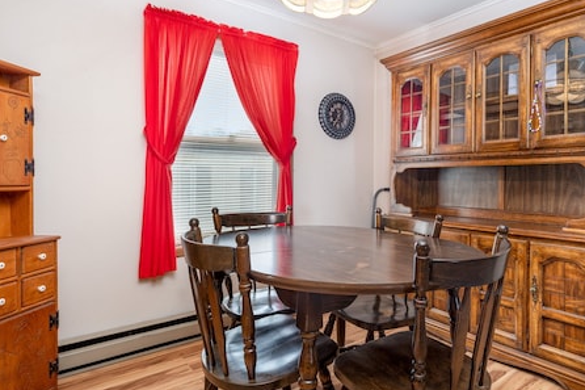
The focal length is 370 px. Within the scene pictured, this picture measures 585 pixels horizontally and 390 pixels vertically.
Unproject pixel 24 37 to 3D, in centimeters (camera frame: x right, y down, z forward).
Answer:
(-149, -89, 227)

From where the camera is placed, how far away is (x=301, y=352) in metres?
1.41

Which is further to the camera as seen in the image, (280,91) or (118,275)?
(280,91)

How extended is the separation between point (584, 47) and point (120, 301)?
3221mm

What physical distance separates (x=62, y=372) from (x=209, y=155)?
5.33 ft

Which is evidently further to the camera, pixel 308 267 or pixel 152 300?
pixel 152 300

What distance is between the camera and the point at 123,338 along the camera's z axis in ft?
8.38

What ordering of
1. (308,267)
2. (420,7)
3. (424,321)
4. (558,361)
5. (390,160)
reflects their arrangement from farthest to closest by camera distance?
(390,160)
(420,7)
(558,361)
(308,267)
(424,321)

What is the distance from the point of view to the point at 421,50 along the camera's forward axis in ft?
9.28

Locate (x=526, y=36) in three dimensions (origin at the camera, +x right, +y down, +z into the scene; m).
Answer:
(1.49, -1.01, 2.18)

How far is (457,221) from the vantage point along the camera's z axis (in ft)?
8.66

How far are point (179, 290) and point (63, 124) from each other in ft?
4.25

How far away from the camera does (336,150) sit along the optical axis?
3508 millimetres

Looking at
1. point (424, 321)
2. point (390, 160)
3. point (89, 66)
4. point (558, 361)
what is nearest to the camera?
point (424, 321)

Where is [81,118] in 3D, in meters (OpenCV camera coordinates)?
(-1.27, -0.47, 2.43)

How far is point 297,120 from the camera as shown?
3.26 metres

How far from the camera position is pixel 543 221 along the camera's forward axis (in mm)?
2413

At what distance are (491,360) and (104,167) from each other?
2.80 metres

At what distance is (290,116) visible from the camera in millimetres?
3108

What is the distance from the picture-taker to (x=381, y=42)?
368 cm

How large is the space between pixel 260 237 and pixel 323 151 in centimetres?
161

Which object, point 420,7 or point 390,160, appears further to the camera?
point 390,160

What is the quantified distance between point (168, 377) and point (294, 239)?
1.20 metres
